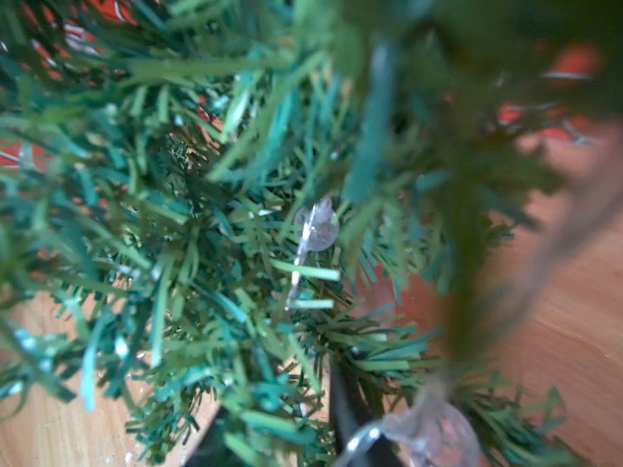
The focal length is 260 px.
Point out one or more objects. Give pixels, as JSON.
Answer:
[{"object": "string lights", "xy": [439, 438]}]

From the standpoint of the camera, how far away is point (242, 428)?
61mm

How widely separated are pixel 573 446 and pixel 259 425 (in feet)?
0.82

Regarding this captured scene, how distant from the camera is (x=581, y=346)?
0.23m

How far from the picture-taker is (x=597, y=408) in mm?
205

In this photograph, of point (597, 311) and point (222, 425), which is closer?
point (222, 425)

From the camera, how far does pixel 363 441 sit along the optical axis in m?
0.06

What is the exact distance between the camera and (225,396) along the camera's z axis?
6.2 centimetres

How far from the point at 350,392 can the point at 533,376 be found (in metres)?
0.22

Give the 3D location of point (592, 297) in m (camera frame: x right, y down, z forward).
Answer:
(0.245, 0.052, 0.249)

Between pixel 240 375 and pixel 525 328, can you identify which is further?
pixel 525 328

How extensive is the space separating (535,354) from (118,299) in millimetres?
294

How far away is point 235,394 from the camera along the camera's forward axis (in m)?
0.06

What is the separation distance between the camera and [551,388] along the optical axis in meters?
0.21

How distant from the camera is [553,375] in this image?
0.722ft

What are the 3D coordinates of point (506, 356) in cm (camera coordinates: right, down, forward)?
(16.1, 9.5, 23.2)
